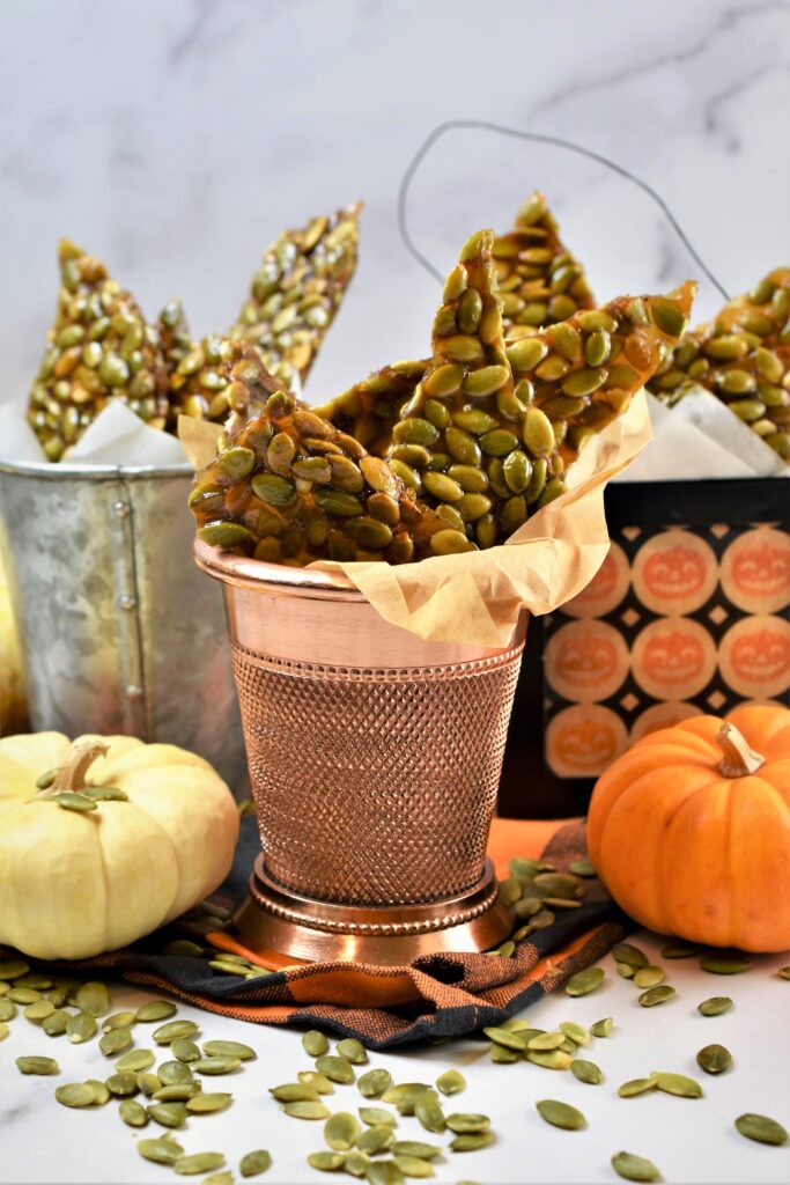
How long is it, the textured copper cup @ (362, 771)? I need it in cm. Use a full sentence.
Answer:
In real life, the textured copper cup @ (362, 771) is about 10.4 cm long.
Let me know the length of the copper cup base. I need it in cm. Use a full sentence.
Answer:
Taking its longest dimension, the copper cup base measures about 7.3 cm.
In three-dimensional space, how far apart are the copper cup rim @ (274, 575) and the brown parchment paper liner @ (502, 569)? I need it in cm. Use a full sentence.
Answer:
The segment joining the copper cup rim @ (274, 575) and the brown parchment paper liner @ (502, 569) has a length of 5.8 cm.
The textured copper cup @ (362, 771) is how far from the camera? I need it in cm. Use a full sentence.
Answer:
The distance between the lens and the textured copper cup @ (362, 771) is 58.8 cm.
